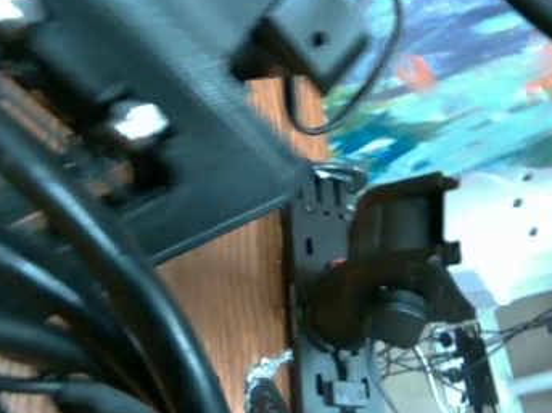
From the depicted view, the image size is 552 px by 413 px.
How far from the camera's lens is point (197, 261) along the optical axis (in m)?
0.409

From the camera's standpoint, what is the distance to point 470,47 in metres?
0.945

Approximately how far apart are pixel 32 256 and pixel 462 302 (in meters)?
0.261

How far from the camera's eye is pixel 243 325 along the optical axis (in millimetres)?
403

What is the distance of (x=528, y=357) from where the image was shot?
67.24 inches

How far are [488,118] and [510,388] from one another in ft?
3.026

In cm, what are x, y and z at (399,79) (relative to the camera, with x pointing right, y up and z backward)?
(23.3, 24.1, -101.1)

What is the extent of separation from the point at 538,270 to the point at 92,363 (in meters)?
0.246

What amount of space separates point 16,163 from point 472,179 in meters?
0.269

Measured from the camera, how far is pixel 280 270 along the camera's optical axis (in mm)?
441

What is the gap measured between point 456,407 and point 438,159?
29.91 inches

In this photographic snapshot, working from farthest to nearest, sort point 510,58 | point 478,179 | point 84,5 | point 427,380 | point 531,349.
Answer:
point 531,349 → point 427,380 → point 510,58 → point 478,179 → point 84,5

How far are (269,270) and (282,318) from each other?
0.041 meters

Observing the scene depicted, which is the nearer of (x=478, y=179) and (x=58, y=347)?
(x=58, y=347)

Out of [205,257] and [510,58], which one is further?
[510,58]

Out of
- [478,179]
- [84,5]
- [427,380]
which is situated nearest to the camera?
[84,5]

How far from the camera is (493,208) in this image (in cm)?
27.9

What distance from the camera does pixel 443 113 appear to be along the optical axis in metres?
1.100

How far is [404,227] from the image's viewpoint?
303 mm

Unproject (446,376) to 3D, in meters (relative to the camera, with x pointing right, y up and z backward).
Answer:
(0.498, -0.501, -1.555)

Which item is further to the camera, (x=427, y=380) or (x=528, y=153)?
(x=427, y=380)

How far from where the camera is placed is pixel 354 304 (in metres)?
0.311

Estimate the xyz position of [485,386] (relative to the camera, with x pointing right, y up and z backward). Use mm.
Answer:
(621, -538, -1584)
